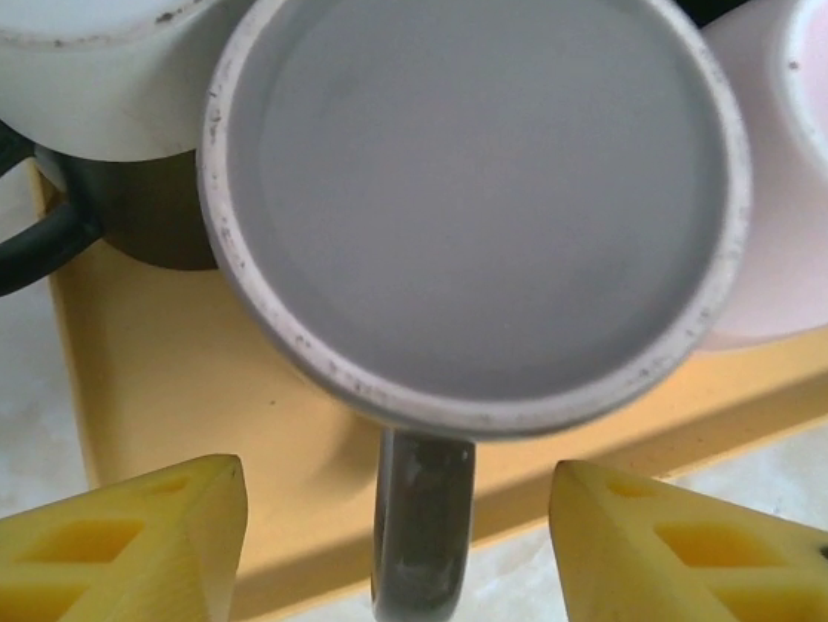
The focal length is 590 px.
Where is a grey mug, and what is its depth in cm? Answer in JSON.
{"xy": [471, 165], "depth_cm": 7.8}
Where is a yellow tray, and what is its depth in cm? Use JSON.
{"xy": [183, 388], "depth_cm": 17.6}
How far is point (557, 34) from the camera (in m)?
0.083
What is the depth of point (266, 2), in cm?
7.9
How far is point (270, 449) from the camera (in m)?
0.174
